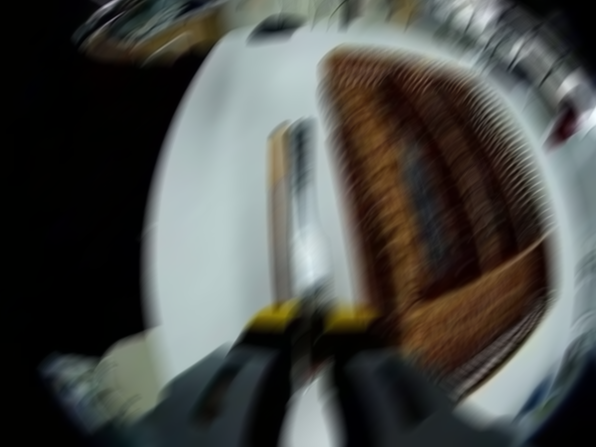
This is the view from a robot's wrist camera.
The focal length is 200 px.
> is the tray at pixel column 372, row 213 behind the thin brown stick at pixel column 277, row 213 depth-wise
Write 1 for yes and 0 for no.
0
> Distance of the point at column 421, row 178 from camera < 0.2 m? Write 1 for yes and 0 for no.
1
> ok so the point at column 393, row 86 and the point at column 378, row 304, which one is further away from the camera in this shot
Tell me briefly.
The point at column 393, row 86 is farther.
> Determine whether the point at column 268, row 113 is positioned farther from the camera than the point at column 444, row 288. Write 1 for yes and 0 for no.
1
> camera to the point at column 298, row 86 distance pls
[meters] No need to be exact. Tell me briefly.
I'd estimate 0.21 m.
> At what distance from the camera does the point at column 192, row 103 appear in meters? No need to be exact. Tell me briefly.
Maybe 0.21 m.
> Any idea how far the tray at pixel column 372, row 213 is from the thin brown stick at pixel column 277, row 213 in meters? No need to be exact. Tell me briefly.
Best guess: 0.08 m.
